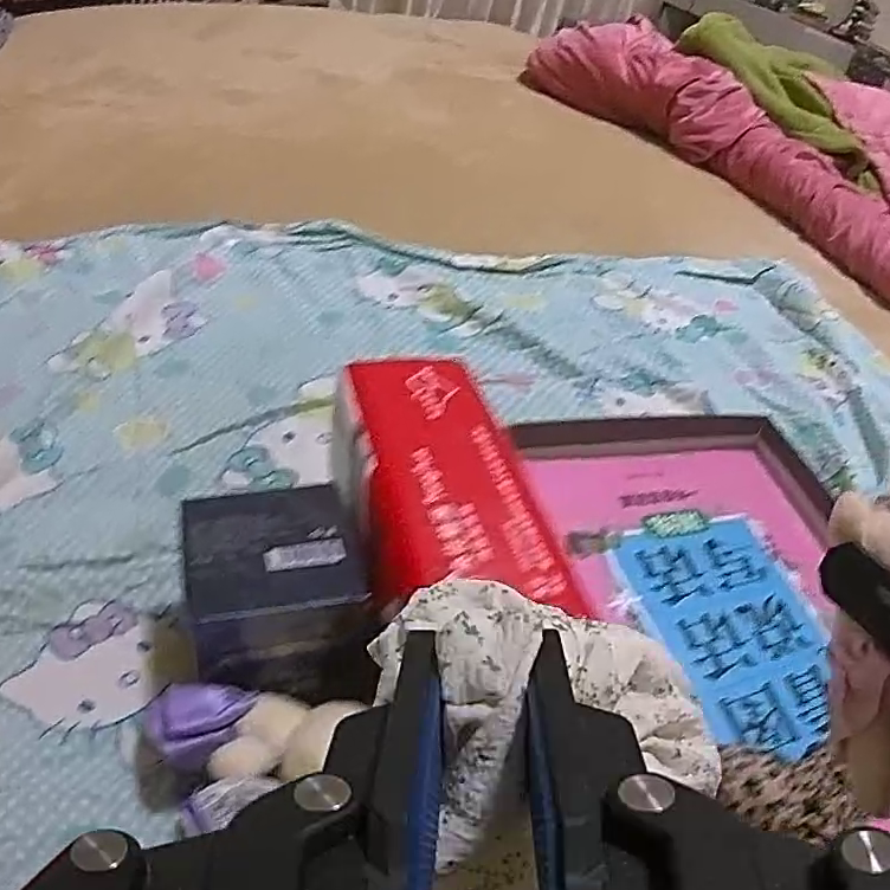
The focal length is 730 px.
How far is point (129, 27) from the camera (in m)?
1.107
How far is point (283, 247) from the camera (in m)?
0.575
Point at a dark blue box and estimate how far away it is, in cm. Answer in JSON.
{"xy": [271, 575], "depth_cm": 27.8}
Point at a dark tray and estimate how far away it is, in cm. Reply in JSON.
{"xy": [779, 453], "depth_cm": 48.5}
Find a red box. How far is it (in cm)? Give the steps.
Position in the image: (449, 488)
Opposite edges: (353, 529), (524, 469)
Size in pixels = √((524 - 353)² + (529 - 469)²) = 181 px
Actual size ≈ 7.8 cm
Depth = focal length · actual size / size in pixels = 730 · 7.8 / 181 = 31.5 cm
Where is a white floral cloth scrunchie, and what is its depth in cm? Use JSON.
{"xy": [496, 705], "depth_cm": 10.6}
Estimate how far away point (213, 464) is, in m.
0.400
